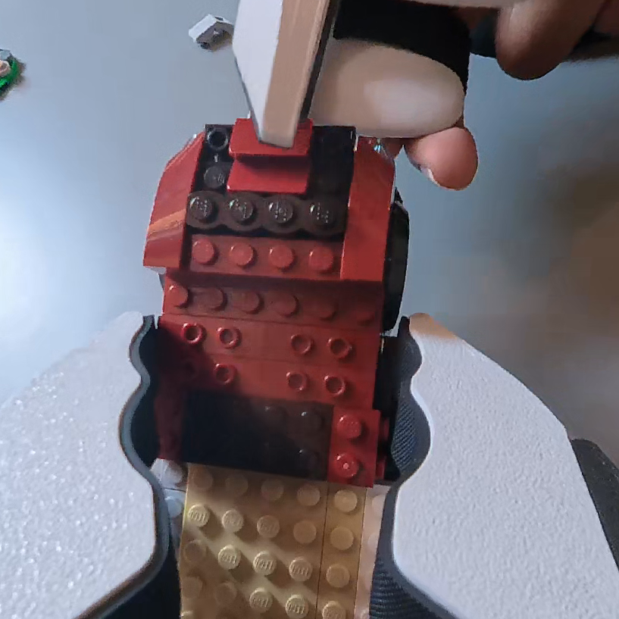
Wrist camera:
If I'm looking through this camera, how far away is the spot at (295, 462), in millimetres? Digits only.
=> 120
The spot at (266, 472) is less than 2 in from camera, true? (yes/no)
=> no
